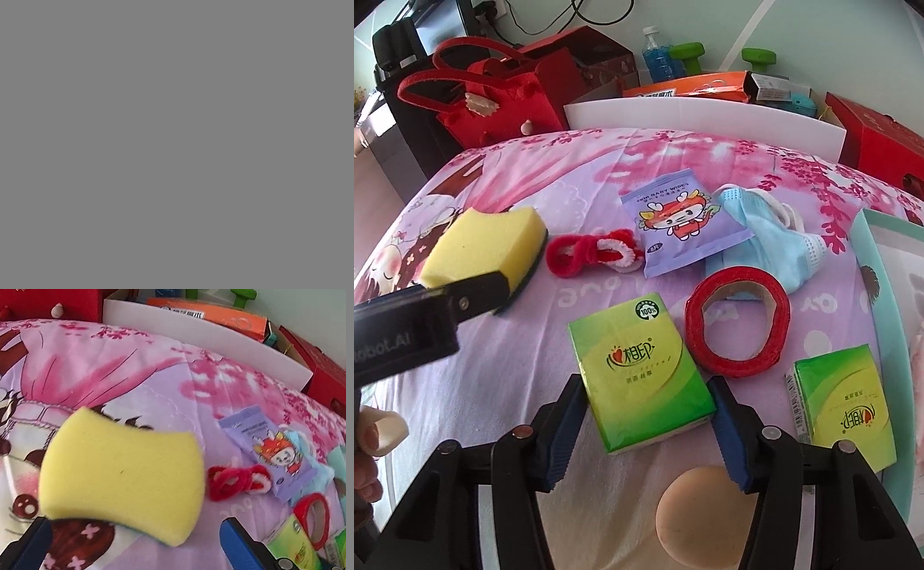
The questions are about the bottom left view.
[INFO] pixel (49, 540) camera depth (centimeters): 8.6
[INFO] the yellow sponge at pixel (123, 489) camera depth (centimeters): 11.2
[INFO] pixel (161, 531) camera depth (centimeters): 11.0
